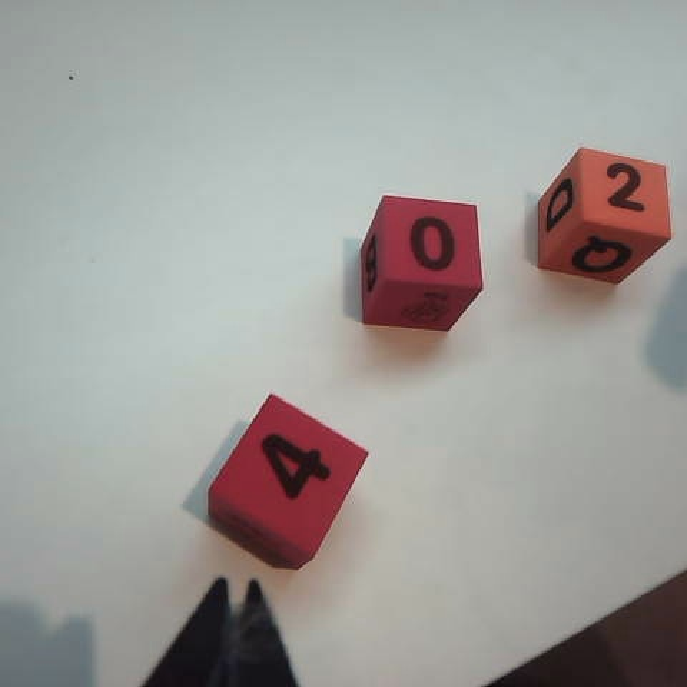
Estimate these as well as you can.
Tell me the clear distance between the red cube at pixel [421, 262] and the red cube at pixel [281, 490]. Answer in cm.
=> 8.0 centimeters
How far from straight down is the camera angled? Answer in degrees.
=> 27°
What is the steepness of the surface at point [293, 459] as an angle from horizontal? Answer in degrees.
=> 0°
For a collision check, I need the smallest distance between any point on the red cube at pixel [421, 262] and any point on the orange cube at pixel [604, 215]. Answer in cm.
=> 5.8 centimeters
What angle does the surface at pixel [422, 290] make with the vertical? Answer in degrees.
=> 2°
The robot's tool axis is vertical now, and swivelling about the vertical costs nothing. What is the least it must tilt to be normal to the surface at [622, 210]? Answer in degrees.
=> 1°
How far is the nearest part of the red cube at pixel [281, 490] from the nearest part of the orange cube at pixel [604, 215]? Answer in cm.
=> 17.8 centimeters
